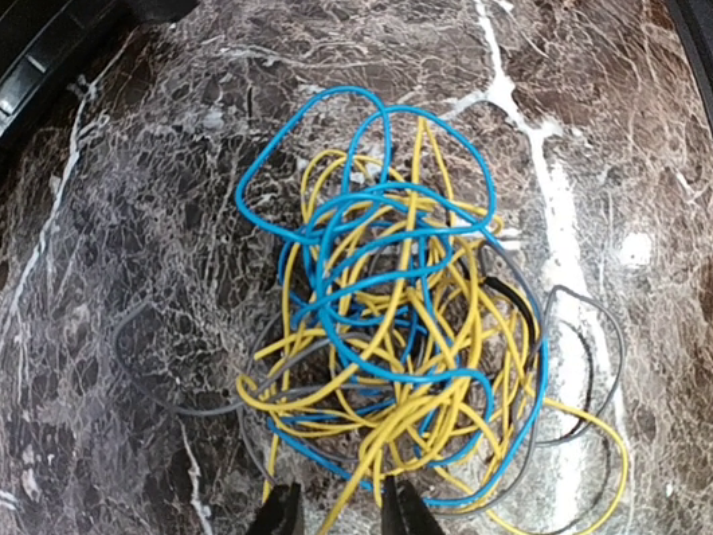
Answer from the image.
How far from the camera would you say the spot at (75, 270) is, in cm? Leave out the unit.

19

What distance separates the spot at (290, 213) from the camera, in cm? Leave out the unit.

19

Checking: how far is the spot at (265, 0) from my camera right now, in cm? Leave out the unit.

22

Of the two, the spot at (90, 180) and the spot at (634, 507), which one is farther back?

spot at (90, 180)

